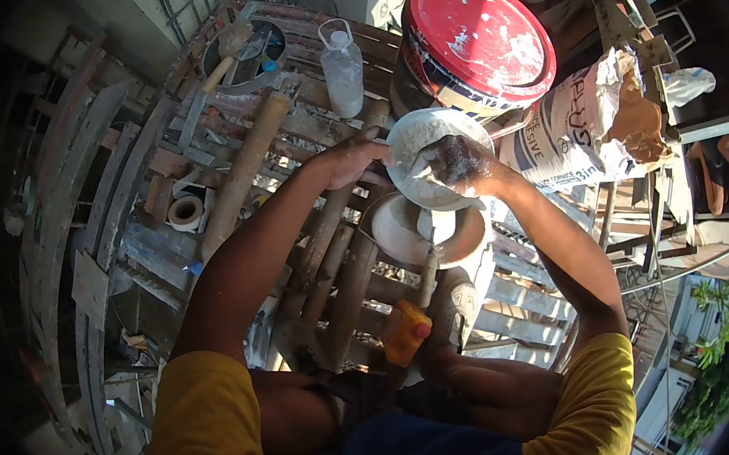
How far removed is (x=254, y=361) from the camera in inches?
22.75

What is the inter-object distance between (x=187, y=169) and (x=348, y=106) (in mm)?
475

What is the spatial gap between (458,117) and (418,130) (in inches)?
2.76

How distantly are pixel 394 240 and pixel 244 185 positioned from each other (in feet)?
1.281

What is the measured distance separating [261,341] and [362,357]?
28.3cm

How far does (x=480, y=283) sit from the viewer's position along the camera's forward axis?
60.7cm

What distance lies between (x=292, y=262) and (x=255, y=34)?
26.60 inches

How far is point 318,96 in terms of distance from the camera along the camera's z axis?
0.678 m

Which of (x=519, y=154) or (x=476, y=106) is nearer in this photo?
(x=476, y=106)

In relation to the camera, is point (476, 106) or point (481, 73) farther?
point (476, 106)

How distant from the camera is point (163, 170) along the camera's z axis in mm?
587

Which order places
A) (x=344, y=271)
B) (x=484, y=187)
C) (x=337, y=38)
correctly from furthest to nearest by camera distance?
(x=344, y=271)
(x=337, y=38)
(x=484, y=187)

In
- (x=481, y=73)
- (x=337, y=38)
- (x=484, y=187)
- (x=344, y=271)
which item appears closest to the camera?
(x=484, y=187)

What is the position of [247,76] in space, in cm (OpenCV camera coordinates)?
(-31.5, -40.1, 58.5)

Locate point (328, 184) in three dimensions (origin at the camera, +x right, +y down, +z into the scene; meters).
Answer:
(-0.048, -0.057, 0.353)

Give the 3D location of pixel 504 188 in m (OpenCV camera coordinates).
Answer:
(0.158, -0.043, 0.272)

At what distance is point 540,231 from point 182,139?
2.804ft

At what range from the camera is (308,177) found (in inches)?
12.47

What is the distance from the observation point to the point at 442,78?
36.5 centimetres

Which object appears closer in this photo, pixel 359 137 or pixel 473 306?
pixel 359 137

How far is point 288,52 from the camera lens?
2.185 feet

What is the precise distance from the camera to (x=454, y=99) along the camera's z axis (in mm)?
416

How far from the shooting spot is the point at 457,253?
604 mm
